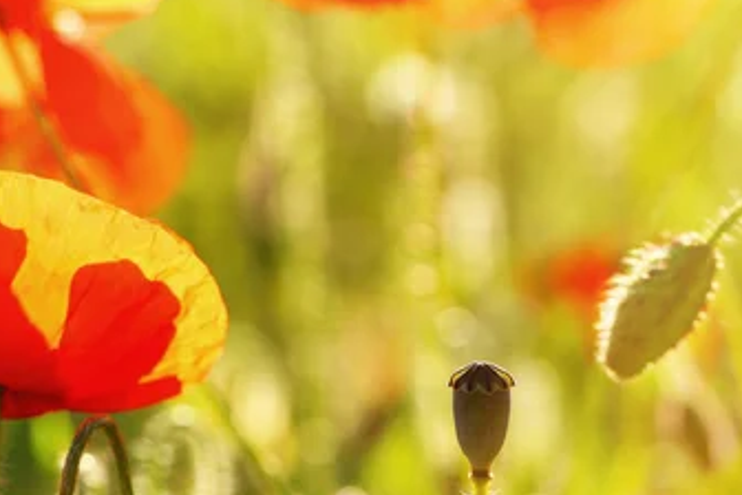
<question>How long is the dark seed pod @ [656, 303] please in mm? Roughly is fine.</question>
<answer>24</answer>
<question>What's the camera depth reading for the poppy petal @ [80, 246] in mm? Roughly is fine.</question>
<answer>404</answer>
<question>How much jaw opening does the dark seed pod @ [656, 303] require in mm? Roughly is fine.</question>
<answer>13</answer>
